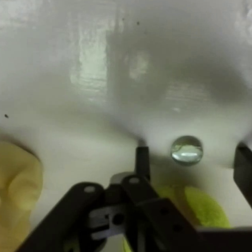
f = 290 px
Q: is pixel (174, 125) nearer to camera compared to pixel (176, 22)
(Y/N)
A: N.
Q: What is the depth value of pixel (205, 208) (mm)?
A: 151 millimetres.
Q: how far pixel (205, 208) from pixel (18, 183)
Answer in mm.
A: 97 millimetres.
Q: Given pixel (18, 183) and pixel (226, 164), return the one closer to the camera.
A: Pixel (18, 183).
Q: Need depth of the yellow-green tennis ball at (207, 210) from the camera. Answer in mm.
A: 151 millimetres.
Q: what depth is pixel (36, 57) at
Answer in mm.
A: 143 millimetres.
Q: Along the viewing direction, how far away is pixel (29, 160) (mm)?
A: 171 millimetres.
